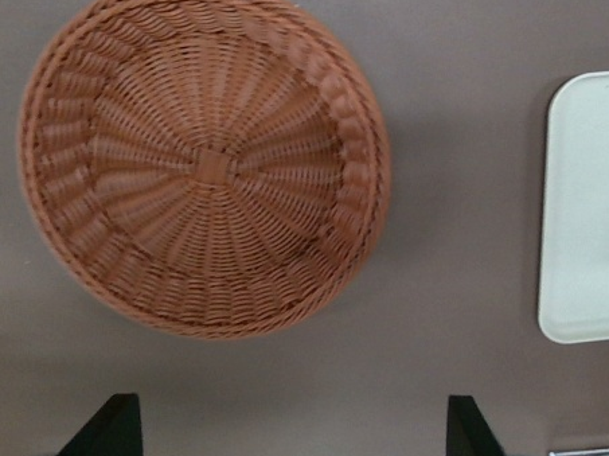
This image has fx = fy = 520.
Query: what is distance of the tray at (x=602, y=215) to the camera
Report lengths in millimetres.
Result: 478
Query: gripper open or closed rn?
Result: Open, fingers wide apart
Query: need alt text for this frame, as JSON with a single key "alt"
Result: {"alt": "Wrist camera view of a round woven basket and a pale tray on a grey surface, with two dark gripper fingers at the bottom edge"}
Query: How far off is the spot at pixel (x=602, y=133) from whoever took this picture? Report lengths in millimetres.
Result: 452
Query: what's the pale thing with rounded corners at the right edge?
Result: It looks like a pale, shallow plastic tray or lid, partly out of frame.
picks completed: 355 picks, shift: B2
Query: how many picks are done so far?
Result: 355 picks are done so far.
